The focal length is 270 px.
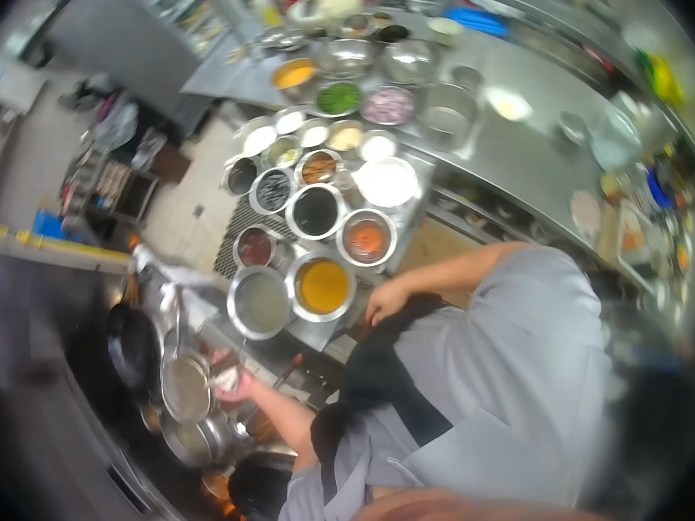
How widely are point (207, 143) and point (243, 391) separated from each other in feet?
6.601

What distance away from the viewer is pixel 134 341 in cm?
92.1

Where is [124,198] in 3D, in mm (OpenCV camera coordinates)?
(-1740, -463, 1495)

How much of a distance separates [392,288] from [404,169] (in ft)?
1.101

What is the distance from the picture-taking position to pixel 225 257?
5.681 feet

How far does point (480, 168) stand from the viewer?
0.718m

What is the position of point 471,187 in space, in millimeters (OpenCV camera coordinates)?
(503, -287, 966)

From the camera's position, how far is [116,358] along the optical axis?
925 millimetres

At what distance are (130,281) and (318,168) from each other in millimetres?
1083

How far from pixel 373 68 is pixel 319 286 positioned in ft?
2.786

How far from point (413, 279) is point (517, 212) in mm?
725

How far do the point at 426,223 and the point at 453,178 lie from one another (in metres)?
0.787

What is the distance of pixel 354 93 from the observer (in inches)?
29.37

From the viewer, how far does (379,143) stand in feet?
2.482

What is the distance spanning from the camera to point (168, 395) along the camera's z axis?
0.721m

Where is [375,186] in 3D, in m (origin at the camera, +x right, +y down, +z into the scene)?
(0.075, -0.197, 0.692)

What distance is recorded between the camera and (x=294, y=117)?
833mm

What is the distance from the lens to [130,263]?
981 mm
